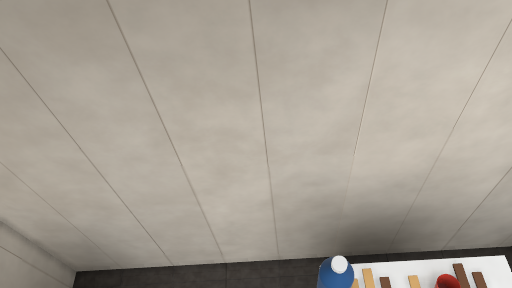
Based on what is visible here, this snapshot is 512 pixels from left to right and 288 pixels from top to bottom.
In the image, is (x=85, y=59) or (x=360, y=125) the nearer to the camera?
(x=85, y=59)

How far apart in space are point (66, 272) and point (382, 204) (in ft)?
5.674

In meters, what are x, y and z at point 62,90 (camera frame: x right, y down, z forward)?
(-0.521, -0.144, 1.020)

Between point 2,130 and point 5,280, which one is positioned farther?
point 5,280

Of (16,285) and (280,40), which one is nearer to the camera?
(280,40)

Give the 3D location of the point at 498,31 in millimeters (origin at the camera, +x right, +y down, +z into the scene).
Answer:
(578, -268, 903)

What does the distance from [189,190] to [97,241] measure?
0.710 m

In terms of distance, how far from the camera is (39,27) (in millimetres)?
858

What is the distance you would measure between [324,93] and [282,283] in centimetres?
135.7

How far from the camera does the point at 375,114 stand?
44.82 inches

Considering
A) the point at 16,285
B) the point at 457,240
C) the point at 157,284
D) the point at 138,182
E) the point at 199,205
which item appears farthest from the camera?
the point at 157,284

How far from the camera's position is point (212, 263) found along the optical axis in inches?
85.30

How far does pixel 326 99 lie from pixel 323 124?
4.46 inches

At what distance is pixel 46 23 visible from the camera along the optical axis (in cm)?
85.0

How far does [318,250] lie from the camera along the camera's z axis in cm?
204.7

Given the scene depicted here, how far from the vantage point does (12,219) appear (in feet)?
5.378

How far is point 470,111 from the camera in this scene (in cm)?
114.0

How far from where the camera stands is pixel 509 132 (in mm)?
1231

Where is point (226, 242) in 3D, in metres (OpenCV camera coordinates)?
(-0.149, 0.499, 1.919)

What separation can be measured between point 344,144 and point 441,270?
0.510m

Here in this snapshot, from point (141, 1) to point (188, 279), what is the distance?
66.87 inches

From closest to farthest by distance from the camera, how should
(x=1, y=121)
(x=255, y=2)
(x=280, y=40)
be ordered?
(x=255, y=2), (x=280, y=40), (x=1, y=121)

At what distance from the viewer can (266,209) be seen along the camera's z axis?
1.631m
